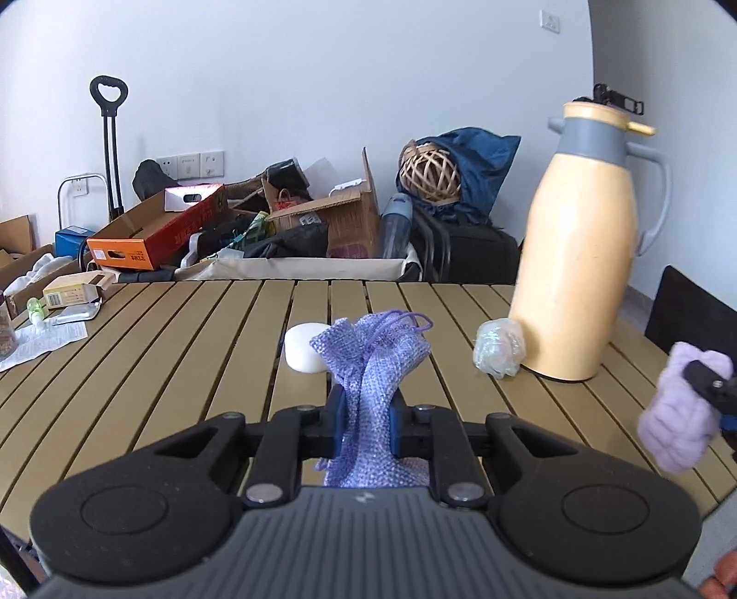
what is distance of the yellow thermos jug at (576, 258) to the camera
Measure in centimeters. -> 30.8 cm
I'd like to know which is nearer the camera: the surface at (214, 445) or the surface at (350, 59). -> the surface at (214, 445)
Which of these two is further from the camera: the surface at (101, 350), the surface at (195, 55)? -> the surface at (195, 55)
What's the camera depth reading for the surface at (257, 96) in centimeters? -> 93.3 cm
